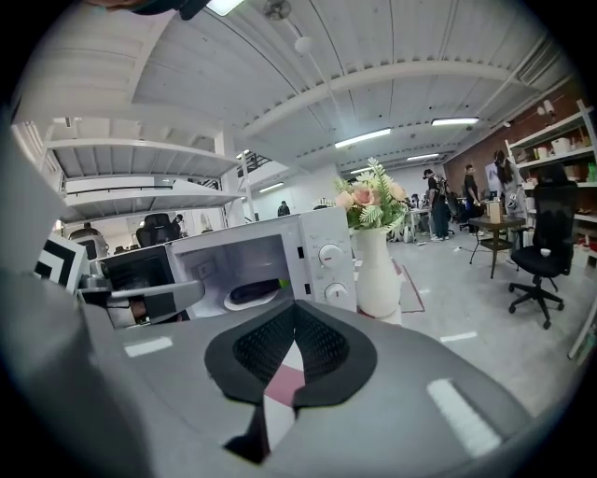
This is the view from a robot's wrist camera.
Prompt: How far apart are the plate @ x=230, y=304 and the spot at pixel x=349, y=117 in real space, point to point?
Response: approx. 332.9 cm

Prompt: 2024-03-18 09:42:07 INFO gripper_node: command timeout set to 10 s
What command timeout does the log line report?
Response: The command timeout is 10 s.

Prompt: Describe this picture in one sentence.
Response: A wide-angle view from a gripper shows an open white microwave with a dark purple item inside, next to a white vase of flowers, in a large workshop-like room with people in the background.

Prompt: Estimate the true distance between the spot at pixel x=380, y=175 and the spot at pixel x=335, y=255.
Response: approx. 15.4 cm

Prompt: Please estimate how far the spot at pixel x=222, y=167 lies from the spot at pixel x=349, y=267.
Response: approx. 190.6 cm

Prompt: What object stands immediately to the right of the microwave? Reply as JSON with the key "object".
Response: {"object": "white vase of flowers"}

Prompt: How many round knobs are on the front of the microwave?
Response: Two knobs

